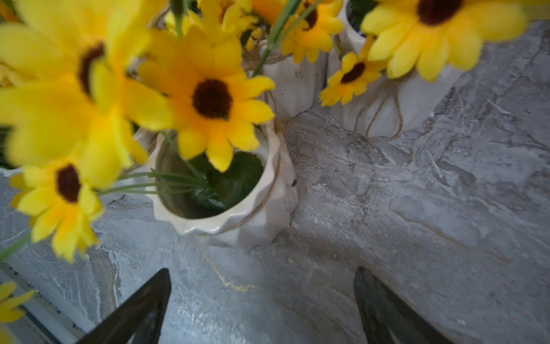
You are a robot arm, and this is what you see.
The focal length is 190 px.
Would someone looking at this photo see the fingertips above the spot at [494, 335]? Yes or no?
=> yes
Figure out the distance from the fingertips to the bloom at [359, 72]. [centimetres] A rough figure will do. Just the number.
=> 12
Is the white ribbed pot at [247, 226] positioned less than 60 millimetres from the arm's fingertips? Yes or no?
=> yes
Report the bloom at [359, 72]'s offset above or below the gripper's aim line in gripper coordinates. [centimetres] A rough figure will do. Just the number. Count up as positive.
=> 9
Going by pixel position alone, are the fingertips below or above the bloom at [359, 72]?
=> below
